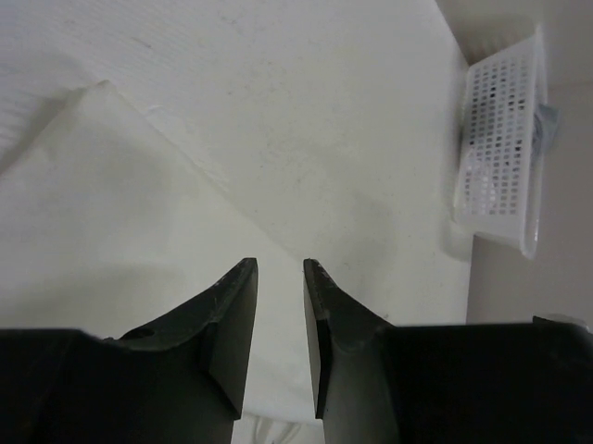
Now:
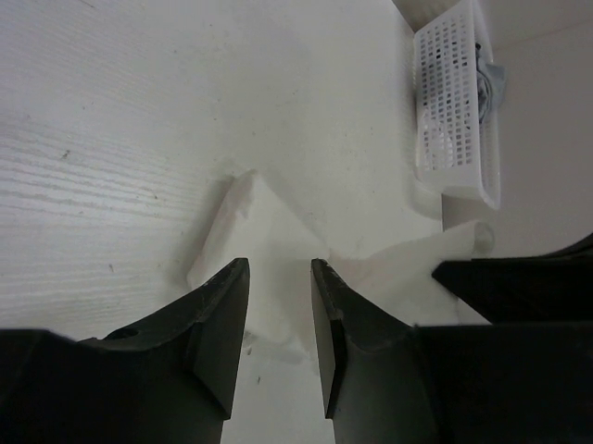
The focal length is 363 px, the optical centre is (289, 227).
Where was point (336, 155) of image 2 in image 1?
[378, 200]
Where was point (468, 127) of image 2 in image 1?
[516, 175]
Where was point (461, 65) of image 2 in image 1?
[517, 108]
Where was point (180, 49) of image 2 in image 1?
[234, 90]
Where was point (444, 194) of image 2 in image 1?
[476, 235]
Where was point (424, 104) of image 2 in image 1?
[471, 143]
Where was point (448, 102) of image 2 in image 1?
[498, 145]
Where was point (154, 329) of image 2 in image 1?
on the gripper
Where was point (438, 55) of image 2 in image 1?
[493, 94]
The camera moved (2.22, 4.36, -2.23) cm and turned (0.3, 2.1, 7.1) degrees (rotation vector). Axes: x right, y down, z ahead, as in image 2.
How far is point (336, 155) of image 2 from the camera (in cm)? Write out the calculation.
In image 1: (378, 200)
Lens distortion: small
With the camera's turn undone = (378, 200) rotated by (-0.3, -2.1, -7.1) degrees = (360, 192)
Disparity in y = 192 - 155 = 37 px
Pixels from centre = 192 - 227 = -35 px
Depth = (focal length · move down - pixels from centre · move ahead) / disparity = (363 · 4.36 - (-35) · (-2.23)) / 37 = (1582.68 - 78.05) / 37 = 1504.63 / 37 = 40.7 cm
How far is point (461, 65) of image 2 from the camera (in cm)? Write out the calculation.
In image 1: (517, 108)
Lens distortion: small
With the camera's turn undone = (517, 108) rotated by (-0.3, -2.1, -7.1) degrees = (483, 87)
Disparity in x = 483 - 461 = 22 px
Pixels from centre = 483 - 289 = 194 px
Depth = (focal length · move right - pixels from centre · move ahead) / disparity = (363 · 2.22 - 194 · (-2.23)) / 22 = (805.86 - (-432.62)) / 22 = 1238.48 / 22 = 56.3 cm
